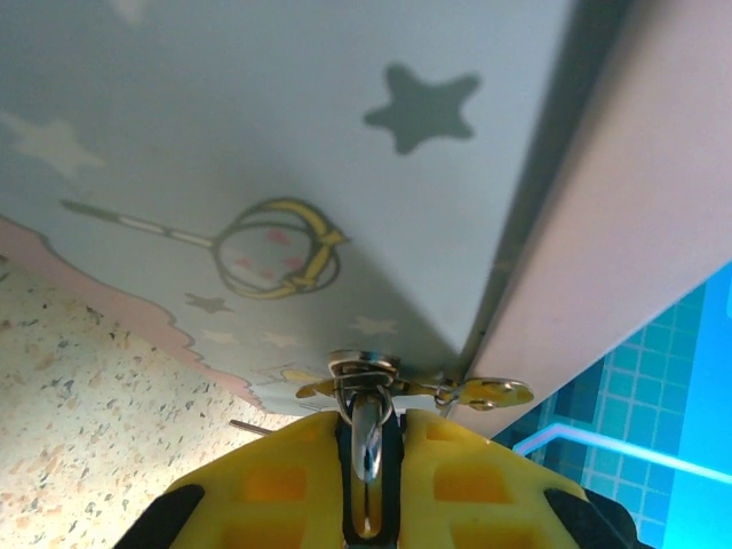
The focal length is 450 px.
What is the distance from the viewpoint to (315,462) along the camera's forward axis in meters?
0.069

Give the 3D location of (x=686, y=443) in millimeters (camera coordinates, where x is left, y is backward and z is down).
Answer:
(-431, -591, 227)

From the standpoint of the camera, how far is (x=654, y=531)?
57.7cm

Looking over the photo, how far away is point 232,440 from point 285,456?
0.131 meters

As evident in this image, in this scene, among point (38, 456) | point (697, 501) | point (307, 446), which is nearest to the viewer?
point (307, 446)

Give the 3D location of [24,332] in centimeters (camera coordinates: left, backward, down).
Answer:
(6.6, -8.5, 1.1)

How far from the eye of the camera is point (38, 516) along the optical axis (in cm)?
9.8

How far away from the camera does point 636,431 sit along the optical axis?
0.605 metres

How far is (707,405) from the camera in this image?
23.41 inches

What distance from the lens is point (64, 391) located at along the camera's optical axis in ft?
0.319

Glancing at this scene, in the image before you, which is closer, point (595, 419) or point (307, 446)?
point (307, 446)

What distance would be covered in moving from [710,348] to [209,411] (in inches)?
27.37

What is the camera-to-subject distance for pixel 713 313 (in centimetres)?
61.4

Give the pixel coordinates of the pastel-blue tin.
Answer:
[287, 150]

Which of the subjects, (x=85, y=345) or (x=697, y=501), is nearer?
(x=85, y=345)

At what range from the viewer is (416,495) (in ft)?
0.200

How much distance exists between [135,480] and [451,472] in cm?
10.6

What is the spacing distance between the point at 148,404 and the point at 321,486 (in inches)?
3.35
